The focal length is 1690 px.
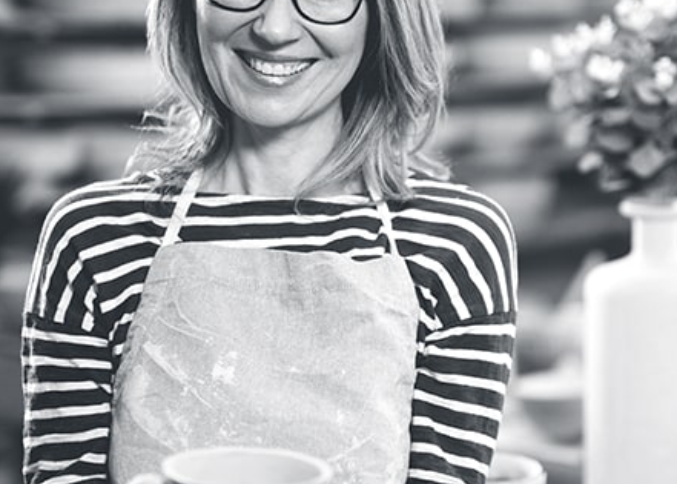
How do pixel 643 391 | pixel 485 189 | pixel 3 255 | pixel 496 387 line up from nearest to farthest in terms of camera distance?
pixel 496 387 < pixel 643 391 < pixel 3 255 < pixel 485 189

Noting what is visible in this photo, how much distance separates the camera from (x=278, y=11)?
1.55m

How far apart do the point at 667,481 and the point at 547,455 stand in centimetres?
26

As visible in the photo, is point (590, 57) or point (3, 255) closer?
point (590, 57)

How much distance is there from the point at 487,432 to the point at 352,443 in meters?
0.13

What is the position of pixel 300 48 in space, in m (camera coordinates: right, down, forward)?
(-0.04, -0.18, 1.58)

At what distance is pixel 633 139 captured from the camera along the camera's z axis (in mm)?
2073

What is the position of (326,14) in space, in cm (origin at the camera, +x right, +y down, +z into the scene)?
(-1, -21, 158)

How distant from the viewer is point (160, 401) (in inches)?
61.9

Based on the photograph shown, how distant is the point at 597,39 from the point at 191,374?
793 mm

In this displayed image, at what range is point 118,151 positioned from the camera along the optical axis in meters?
5.04

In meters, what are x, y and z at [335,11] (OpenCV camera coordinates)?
(0.00, -0.22, 1.58)

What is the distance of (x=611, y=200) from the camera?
6.91 meters

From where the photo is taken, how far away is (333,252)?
1.61m

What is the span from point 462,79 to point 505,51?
19 cm

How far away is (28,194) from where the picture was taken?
16.1ft

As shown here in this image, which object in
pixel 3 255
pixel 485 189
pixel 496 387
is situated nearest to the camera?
pixel 496 387

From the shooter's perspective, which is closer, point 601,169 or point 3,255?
point 601,169

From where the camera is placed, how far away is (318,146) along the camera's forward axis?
5.47ft

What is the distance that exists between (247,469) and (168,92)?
578mm

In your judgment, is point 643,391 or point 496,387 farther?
point 643,391

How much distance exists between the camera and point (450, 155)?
238 inches

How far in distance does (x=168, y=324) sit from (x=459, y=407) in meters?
0.28
